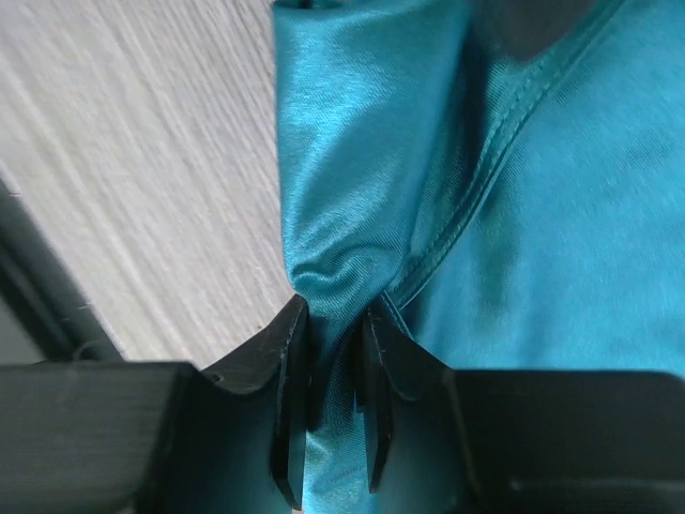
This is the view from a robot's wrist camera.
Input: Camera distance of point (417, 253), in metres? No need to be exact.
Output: Looks like 0.14m.
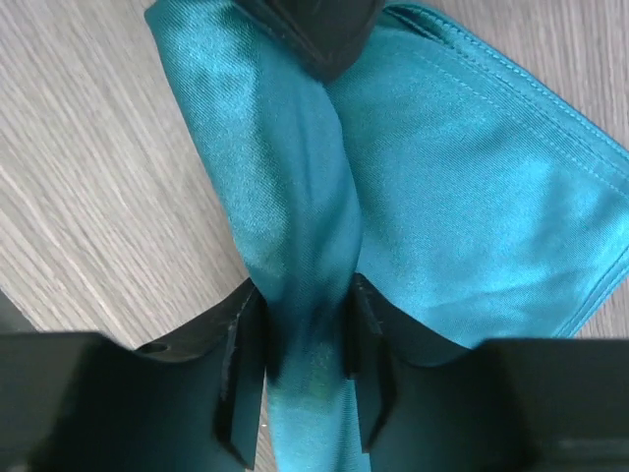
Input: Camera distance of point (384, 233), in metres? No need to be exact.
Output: Looks like 0.15m.
